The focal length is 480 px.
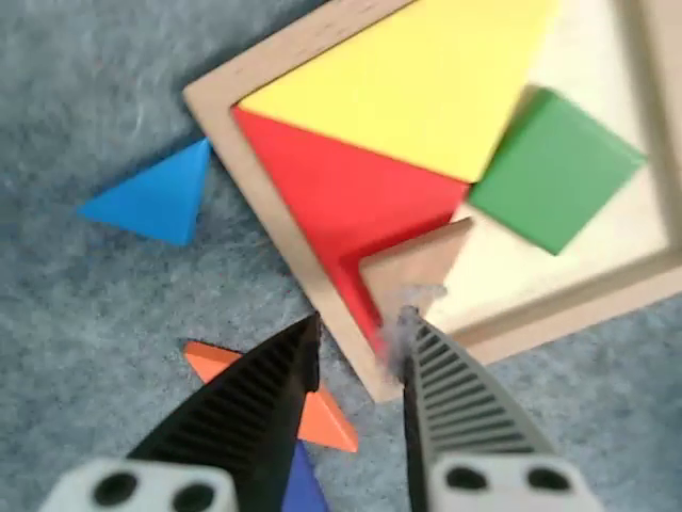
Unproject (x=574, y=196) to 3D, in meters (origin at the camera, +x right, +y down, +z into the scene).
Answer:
(0.065, -0.017, 0.133)

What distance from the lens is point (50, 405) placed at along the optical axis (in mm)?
196

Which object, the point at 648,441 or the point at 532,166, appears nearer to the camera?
the point at 532,166

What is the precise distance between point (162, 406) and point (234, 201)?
0.313ft

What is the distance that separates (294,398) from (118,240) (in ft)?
0.288

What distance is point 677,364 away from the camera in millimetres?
169

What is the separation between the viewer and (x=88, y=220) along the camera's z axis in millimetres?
156

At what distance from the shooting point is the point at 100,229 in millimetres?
158

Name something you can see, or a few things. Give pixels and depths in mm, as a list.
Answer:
- green square (554, 171): 130 mm
- orange triangle (320, 419): 178 mm
- red triangle (342, 193): 137 mm
- square wooden tray (218, 95): 127 mm
- blue triangle (155, 197): 141 mm
- yellow triangle (426, 75): 121 mm

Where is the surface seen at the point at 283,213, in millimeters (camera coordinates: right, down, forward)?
(-16, -13, 142)

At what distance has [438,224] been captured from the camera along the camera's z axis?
140 millimetres

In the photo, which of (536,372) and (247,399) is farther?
(536,372)

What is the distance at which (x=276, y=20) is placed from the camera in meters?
0.126

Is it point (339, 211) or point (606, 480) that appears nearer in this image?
point (339, 211)

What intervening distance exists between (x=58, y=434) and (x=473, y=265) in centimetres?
18.4

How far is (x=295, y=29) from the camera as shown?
0.388 ft

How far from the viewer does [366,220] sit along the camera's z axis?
0.140 m

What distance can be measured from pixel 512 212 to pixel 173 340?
4.92 inches
